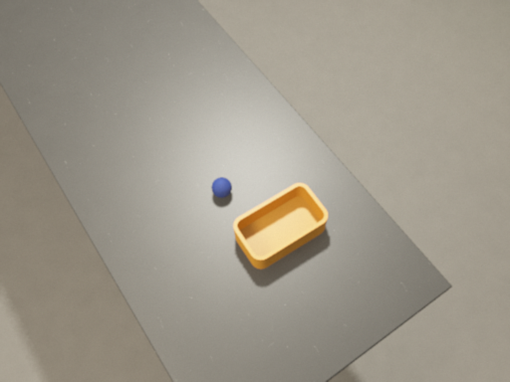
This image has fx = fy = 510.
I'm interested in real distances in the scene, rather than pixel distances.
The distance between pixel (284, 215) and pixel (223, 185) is 5.4 in.
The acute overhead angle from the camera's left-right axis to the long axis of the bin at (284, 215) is 32°.
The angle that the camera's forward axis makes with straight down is 27°.
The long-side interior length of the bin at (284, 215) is 6.2 in.
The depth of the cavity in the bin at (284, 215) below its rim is 1.9 in.
